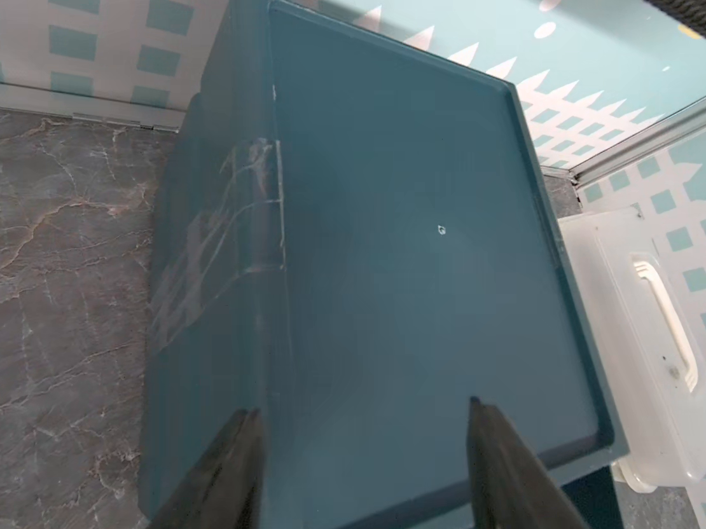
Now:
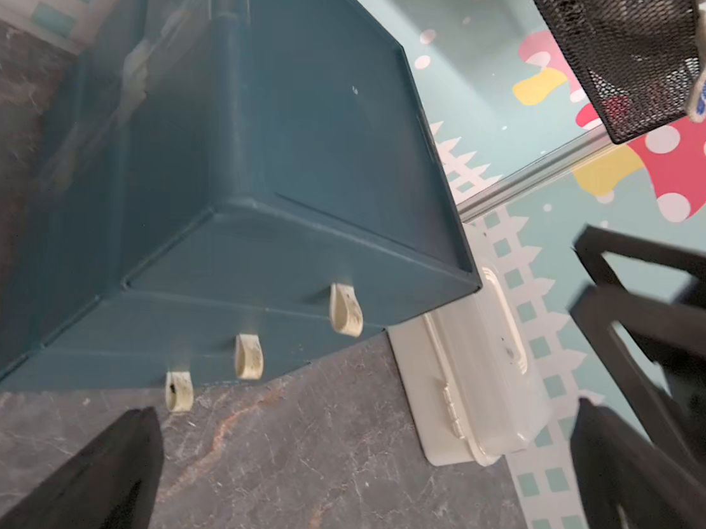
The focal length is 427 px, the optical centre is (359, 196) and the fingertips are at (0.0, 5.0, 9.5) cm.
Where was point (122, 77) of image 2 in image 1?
[188, 254]
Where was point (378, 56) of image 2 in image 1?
[480, 114]
